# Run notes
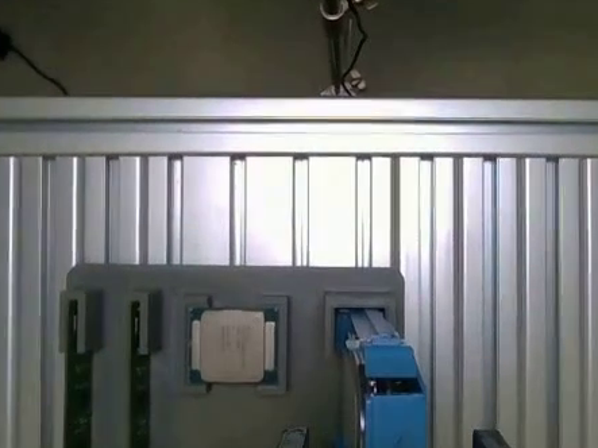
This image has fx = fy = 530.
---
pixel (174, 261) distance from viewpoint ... 13.3 in
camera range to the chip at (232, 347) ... 12.3 in
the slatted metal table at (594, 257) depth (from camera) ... 12.6 in
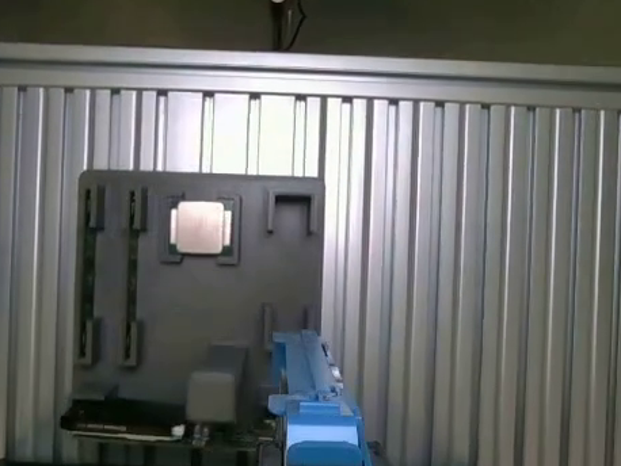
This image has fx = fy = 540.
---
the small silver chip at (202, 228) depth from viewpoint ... 16.9 in
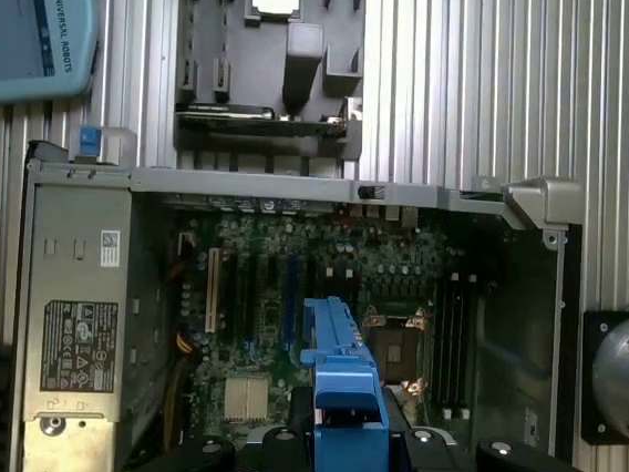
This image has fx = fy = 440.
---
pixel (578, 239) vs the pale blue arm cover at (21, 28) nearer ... pixel (578, 239)
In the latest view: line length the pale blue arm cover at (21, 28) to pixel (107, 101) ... 4.0 in
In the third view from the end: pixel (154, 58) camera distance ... 47.6 in
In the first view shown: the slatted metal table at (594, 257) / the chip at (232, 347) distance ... 9.1 in
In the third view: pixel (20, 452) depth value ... 11.9 in
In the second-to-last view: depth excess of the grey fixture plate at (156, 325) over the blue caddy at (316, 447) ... 12.9 in
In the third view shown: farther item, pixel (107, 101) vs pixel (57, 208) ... pixel (107, 101)
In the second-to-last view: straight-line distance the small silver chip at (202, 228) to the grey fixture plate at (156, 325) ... 3.6 in
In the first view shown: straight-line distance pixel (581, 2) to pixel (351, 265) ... 44.1 in
